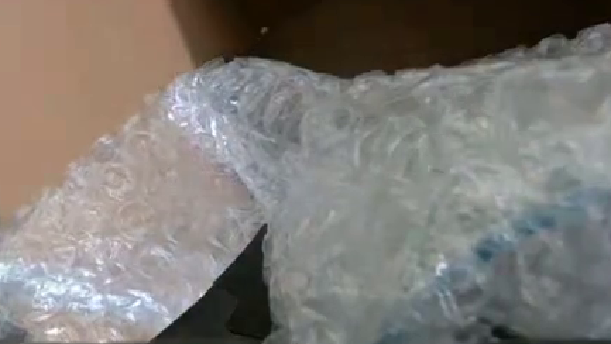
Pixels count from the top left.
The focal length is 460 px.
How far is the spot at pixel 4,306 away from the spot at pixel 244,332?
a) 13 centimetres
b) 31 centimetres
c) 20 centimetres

a) 13 centimetres

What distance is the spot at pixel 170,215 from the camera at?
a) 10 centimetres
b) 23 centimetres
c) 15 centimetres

c) 15 centimetres

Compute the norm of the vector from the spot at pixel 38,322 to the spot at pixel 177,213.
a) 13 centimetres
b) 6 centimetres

b) 6 centimetres

